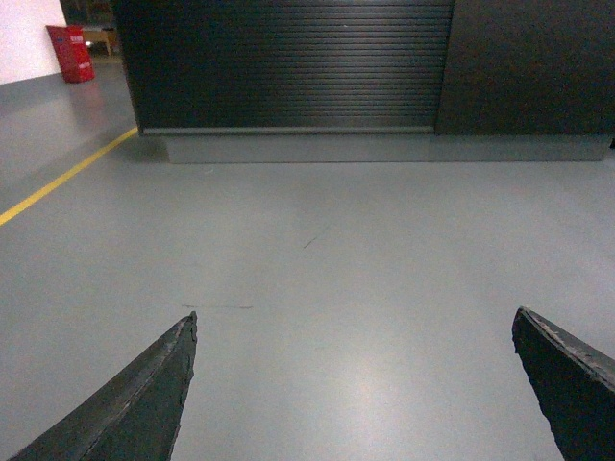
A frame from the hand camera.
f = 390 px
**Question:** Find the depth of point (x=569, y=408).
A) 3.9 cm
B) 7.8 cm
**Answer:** B

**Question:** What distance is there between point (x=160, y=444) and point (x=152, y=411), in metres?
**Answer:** 0.011 m

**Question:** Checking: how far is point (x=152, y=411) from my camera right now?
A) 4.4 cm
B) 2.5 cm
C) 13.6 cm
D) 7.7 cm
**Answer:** D

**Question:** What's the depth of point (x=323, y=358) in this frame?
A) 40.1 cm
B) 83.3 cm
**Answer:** B

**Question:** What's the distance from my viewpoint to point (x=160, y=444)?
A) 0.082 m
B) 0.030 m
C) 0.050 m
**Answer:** A

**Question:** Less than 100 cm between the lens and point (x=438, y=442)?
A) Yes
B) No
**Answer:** A

